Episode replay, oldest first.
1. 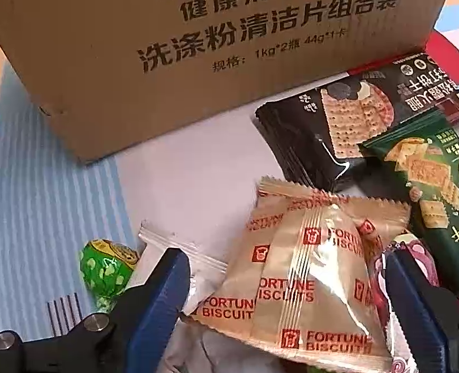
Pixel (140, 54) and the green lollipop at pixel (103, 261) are 8.6cm apart.
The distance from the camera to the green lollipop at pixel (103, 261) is 13.5cm.
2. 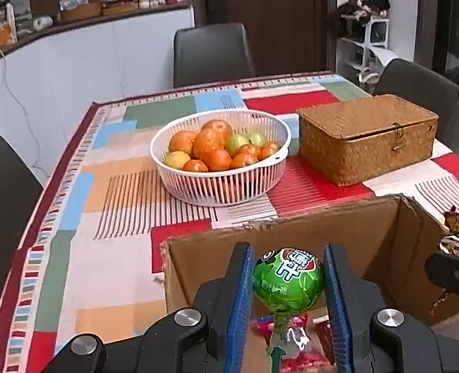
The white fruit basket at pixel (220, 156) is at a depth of 56.3cm.
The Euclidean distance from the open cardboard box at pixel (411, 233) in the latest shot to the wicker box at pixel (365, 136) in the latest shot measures 28.0cm.
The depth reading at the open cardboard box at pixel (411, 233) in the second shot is 30.4cm.
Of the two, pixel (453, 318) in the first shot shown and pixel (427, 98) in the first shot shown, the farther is pixel (427, 98) in the first shot shown.
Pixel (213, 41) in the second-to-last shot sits 14.2cm from the camera.
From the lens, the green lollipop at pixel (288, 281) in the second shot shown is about 11.1cm away.
